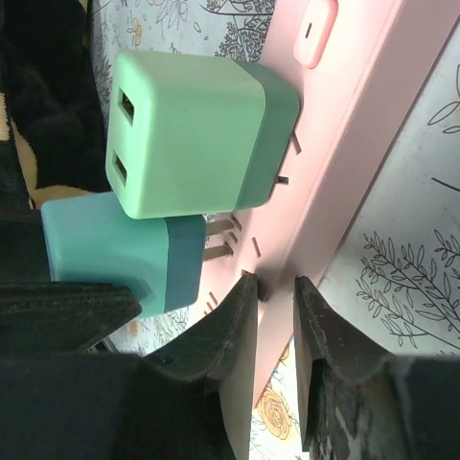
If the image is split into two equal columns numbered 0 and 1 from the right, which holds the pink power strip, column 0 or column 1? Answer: column 0
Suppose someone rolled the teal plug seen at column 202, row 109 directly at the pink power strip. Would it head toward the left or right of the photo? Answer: right
